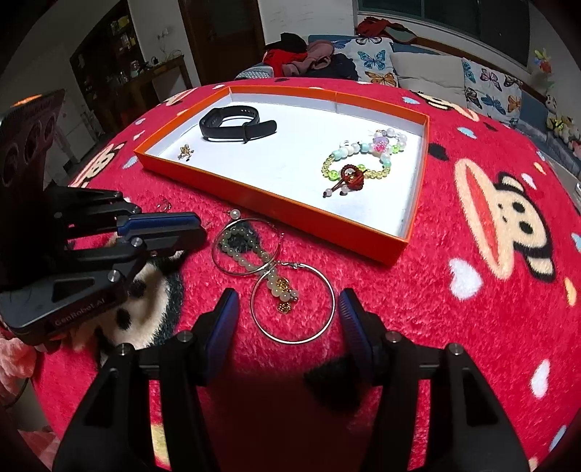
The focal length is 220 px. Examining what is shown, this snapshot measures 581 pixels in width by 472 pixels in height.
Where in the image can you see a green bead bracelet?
[251, 256]

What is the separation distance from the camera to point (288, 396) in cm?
9.3

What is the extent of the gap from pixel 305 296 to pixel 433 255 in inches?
3.66

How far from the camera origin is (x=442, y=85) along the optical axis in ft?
3.382

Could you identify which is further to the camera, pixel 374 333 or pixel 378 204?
pixel 378 204

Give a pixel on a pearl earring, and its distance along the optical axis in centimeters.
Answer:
[235, 214], 16.4 centimeters

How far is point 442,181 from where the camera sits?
0.173 metres

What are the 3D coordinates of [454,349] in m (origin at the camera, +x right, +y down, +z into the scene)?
(0.064, 0.044, 0.062)

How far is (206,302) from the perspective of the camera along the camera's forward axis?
5.01 inches

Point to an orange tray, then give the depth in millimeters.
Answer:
(276, 202), 137 millimeters

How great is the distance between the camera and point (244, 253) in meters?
0.149

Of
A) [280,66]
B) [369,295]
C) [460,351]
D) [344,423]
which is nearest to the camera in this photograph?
[460,351]

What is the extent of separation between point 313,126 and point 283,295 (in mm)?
197

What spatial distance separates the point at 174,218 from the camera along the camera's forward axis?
5.29 inches

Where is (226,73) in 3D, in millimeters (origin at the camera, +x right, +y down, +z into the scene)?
(-707, -1782, 1872)

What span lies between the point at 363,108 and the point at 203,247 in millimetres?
235

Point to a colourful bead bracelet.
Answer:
(363, 160)

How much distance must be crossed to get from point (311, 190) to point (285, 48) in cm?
149.7

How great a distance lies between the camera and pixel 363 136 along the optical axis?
0.215 metres

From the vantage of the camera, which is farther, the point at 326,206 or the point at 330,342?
the point at 326,206

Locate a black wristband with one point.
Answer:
(236, 125)

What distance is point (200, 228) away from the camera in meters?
0.140
